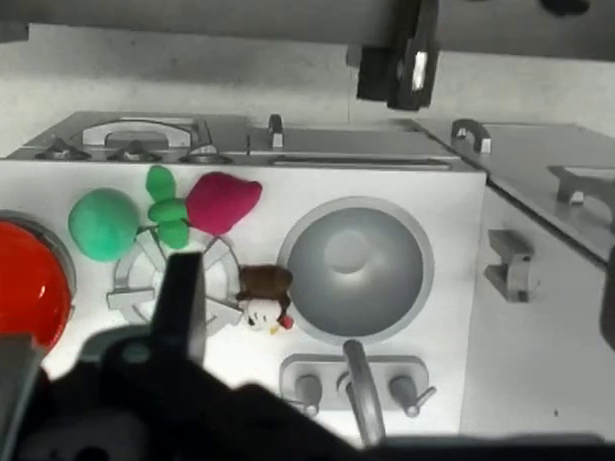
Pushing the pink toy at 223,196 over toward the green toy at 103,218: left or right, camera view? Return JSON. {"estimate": "left"}
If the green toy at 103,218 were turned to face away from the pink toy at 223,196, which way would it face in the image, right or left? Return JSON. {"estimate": "left"}
